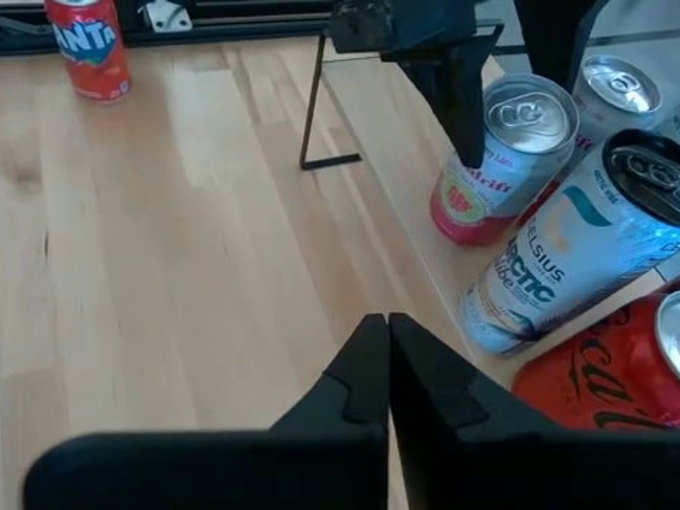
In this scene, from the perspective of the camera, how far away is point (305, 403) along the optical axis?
65 mm

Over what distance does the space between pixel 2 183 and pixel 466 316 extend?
0.476 metres

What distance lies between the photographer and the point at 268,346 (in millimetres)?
436

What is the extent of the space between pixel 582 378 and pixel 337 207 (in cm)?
35.4

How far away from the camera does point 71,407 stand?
0.378 m

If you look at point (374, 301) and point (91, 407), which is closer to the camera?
point (91, 407)

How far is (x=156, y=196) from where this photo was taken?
1.636 feet

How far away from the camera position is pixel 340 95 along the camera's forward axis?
419 millimetres

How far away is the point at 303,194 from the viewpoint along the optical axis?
53.8cm

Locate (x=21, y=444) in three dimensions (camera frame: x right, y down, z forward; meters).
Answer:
(-0.248, 0.148, 0.358)

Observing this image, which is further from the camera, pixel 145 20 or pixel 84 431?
pixel 145 20

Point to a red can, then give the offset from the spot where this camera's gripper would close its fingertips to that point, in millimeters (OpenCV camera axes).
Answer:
(663,376), offset (125, 32, 82)

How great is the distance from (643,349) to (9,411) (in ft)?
1.446

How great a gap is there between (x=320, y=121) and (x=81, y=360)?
1.286 feet

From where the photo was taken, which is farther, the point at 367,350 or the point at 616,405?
the point at 616,405

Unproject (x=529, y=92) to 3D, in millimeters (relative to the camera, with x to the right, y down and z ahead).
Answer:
(108, -93, 262)

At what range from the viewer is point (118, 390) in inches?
15.42

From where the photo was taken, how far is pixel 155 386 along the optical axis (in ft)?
1.310
